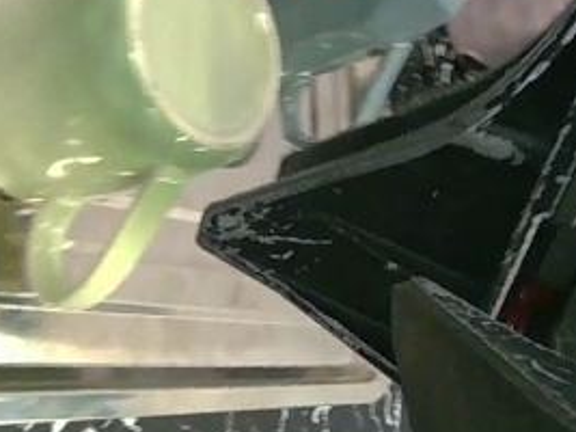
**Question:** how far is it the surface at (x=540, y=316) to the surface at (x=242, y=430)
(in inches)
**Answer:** 8.8

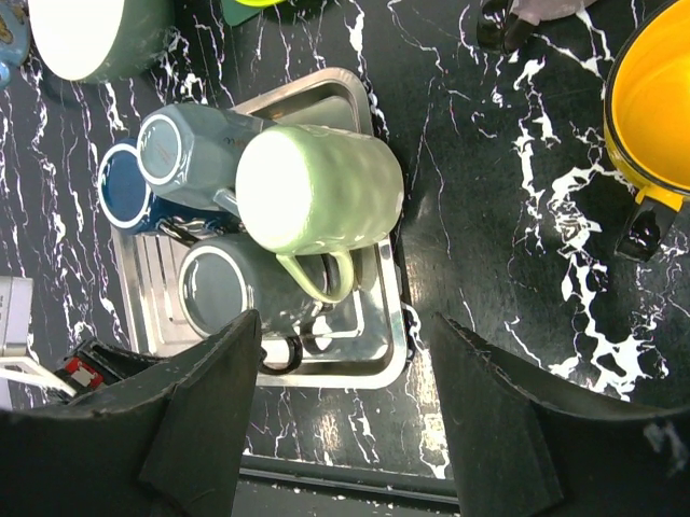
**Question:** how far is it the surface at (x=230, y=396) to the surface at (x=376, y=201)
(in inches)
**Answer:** 7.9

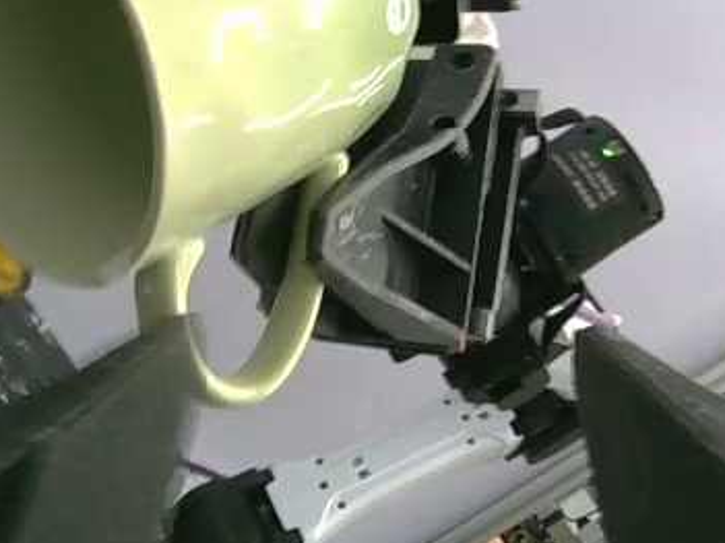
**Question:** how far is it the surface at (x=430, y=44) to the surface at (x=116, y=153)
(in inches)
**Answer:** 6.1

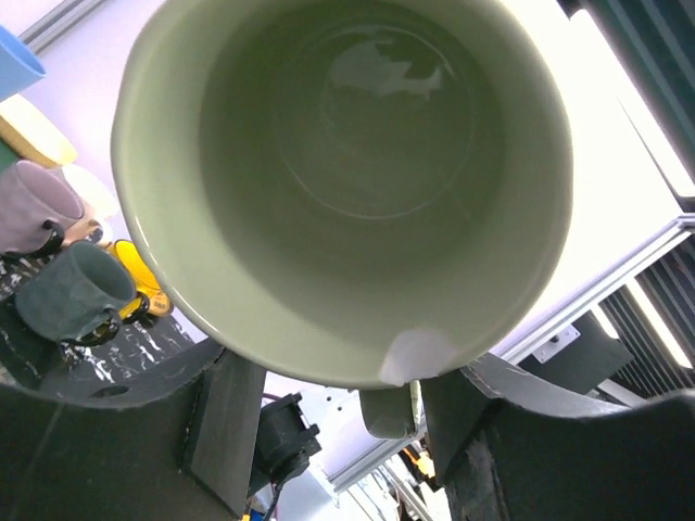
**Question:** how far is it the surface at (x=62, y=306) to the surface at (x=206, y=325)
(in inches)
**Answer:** 17.5

